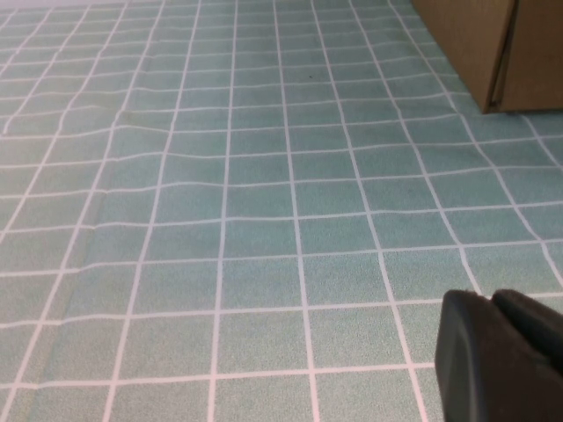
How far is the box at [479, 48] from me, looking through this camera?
About 41.0 cm
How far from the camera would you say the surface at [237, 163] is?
About 37.5 cm
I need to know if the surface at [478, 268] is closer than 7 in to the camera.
No
